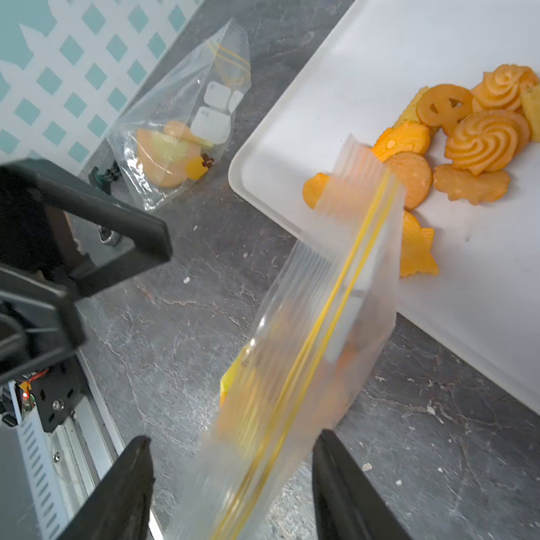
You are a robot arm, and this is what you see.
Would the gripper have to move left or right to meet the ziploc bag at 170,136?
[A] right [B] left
[B] left
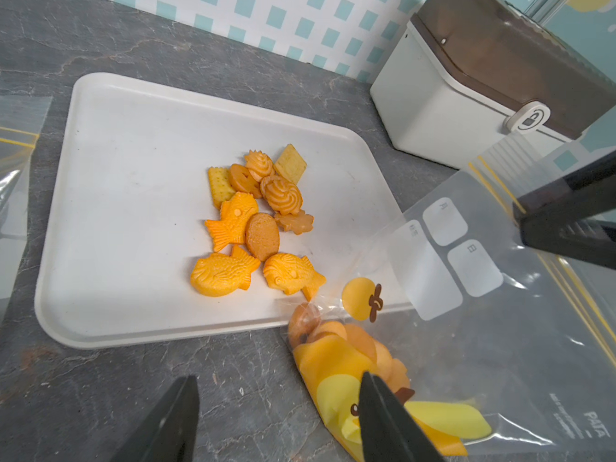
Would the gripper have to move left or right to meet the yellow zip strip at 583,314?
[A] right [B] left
[A] right
